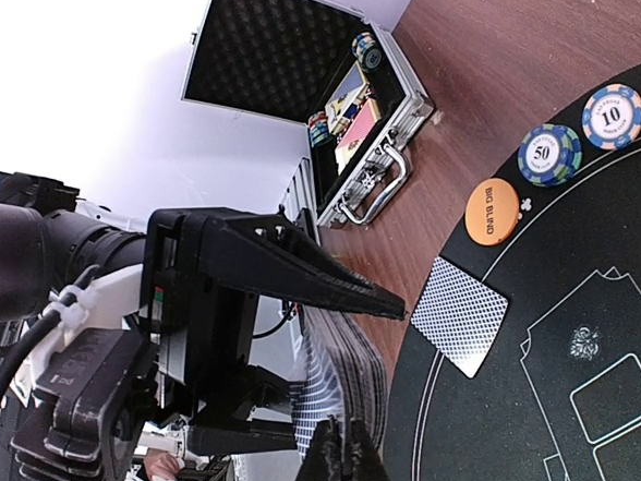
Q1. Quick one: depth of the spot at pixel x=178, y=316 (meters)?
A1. 0.136 meters

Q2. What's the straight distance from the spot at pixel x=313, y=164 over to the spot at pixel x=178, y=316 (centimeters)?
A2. 40.0 centimeters

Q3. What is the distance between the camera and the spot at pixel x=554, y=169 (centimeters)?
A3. 19.0 centimeters

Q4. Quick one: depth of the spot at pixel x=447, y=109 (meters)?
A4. 0.313 meters

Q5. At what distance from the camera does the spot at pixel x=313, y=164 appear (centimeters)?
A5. 50.9 centimeters

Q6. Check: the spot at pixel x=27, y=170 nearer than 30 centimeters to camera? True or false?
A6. false

